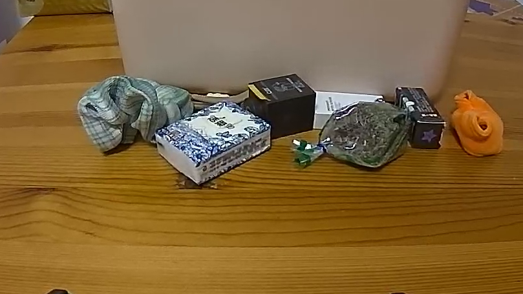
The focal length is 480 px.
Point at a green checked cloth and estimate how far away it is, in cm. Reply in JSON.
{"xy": [126, 111], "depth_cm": 31.4}
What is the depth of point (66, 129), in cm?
36.6
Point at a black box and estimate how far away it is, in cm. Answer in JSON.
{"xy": [282, 101], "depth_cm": 33.4}
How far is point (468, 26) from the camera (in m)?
0.548
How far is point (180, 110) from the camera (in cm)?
35.5
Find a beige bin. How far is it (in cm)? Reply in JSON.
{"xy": [287, 17], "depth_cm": 33.2}
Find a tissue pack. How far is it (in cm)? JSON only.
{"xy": [213, 141], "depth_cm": 31.0}
